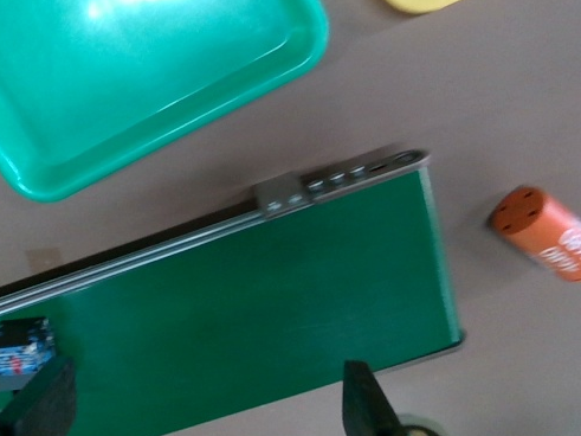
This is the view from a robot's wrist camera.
How long is a straight line from the fingertips to the green tray at <83, 43>, in mm?
=> 257
After a 400 mm push forward along its pointing axis, is the end effector still shy of the orange cylinder at <530, 218>?
=> no
what sideways move puts the gripper in line with the orange cylinder at <530, 218>, in mm?
=> right 235
Relative to the claw's center line in the wrist camera, how far up or down is the orange cylinder at <530, 218>, in mm?
=> up 28
